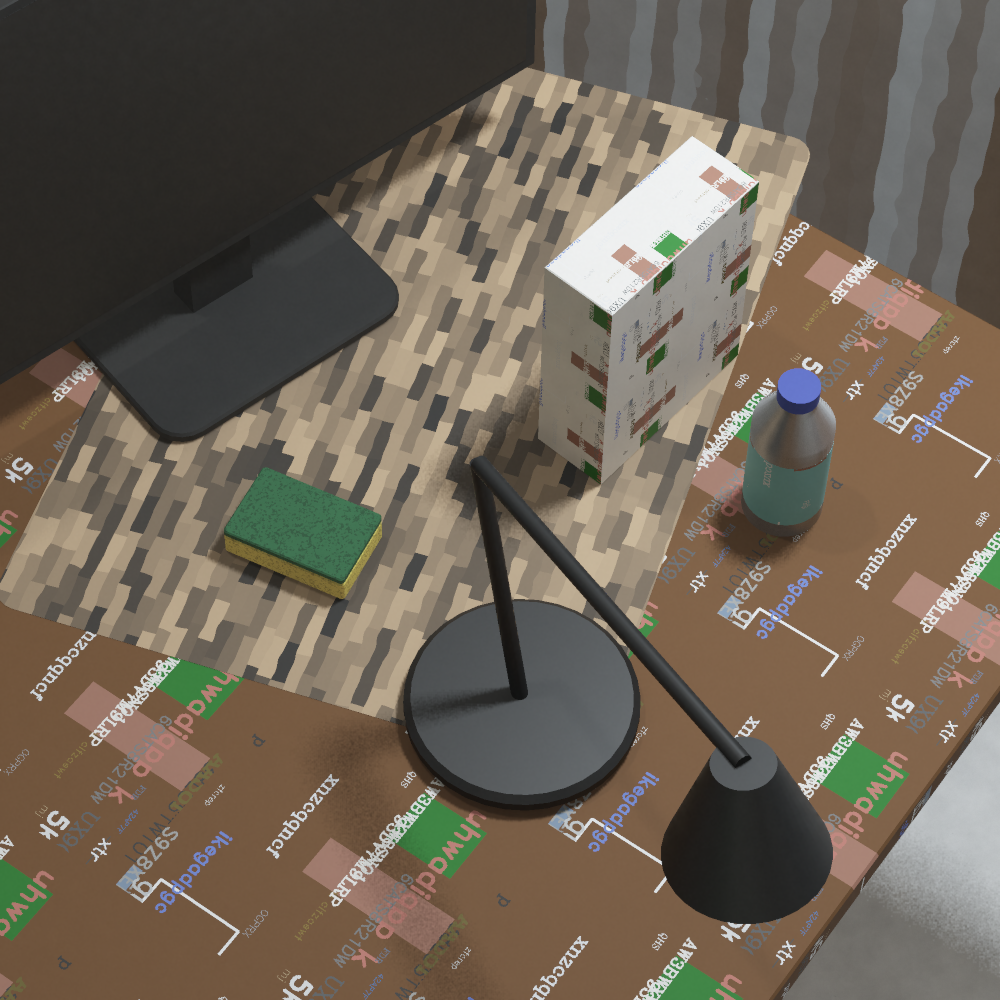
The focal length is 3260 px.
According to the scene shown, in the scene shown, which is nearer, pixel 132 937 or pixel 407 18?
pixel 132 937

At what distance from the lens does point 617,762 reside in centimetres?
223.4

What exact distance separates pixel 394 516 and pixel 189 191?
27.6cm

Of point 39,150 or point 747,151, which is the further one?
point 747,151

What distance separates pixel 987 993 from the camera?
2.956 meters

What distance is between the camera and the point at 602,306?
2208 millimetres

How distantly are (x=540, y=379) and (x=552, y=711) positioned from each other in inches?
9.74

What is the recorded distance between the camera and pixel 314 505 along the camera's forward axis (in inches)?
91.79

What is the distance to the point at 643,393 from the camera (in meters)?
2.336

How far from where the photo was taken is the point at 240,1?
220.1 cm

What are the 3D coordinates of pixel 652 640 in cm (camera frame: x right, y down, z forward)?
(10.8, 9.9, 230.4)

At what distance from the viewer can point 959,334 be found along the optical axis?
8.060ft

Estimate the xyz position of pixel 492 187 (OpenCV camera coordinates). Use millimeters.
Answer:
(-6, -242, 2529)

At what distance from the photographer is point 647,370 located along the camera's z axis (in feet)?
7.597

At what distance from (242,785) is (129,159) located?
1.433ft

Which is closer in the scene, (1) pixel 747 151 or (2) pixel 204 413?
(2) pixel 204 413

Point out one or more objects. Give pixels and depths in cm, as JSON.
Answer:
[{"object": "bottle", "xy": [788, 456], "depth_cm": 227.0}, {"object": "sponge", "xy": [303, 532], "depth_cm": 231.9}]

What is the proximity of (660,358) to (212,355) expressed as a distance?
34.4 cm
